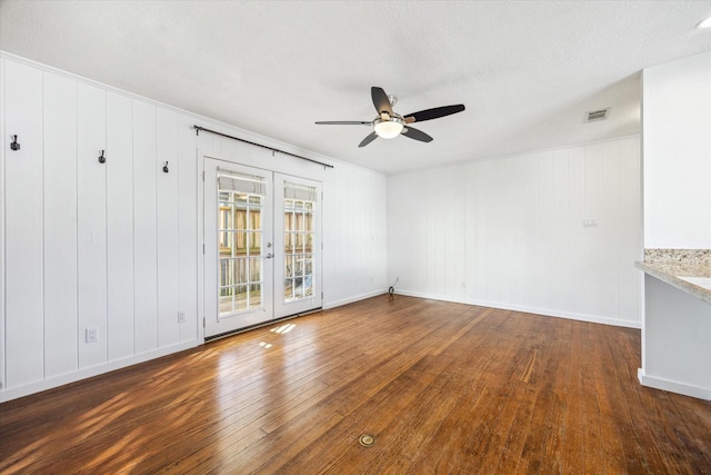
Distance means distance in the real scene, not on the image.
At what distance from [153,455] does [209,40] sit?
8.81ft

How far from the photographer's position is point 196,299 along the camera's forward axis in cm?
334

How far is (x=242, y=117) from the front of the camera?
3385 mm

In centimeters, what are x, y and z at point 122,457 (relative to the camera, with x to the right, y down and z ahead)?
(-133, 126, 164)

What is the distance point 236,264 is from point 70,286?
60.7 inches

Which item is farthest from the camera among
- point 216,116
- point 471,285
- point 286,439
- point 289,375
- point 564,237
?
point 471,285

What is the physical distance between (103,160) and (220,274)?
5.30 ft

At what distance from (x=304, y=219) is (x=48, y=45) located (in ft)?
10.5

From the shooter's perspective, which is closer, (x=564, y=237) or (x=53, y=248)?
(x=53, y=248)

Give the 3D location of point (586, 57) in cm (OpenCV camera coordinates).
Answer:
(179, -140, 223)

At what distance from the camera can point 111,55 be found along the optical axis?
223 cm

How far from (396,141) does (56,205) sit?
12.5 feet

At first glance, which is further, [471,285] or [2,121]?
[471,285]

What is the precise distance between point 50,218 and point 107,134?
0.90m

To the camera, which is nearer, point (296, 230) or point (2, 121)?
point (2, 121)

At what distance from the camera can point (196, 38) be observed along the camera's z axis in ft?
6.63

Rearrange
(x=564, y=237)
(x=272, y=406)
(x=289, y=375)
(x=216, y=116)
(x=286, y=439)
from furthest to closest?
1. (x=564, y=237)
2. (x=216, y=116)
3. (x=289, y=375)
4. (x=272, y=406)
5. (x=286, y=439)

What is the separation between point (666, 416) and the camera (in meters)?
2.00

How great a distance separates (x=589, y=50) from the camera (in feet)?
7.05

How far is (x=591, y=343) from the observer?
3381 mm

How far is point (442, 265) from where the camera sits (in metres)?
5.66

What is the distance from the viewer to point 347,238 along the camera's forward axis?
18.2ft

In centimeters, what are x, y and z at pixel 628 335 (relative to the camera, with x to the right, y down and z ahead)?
(347, 124, 364)
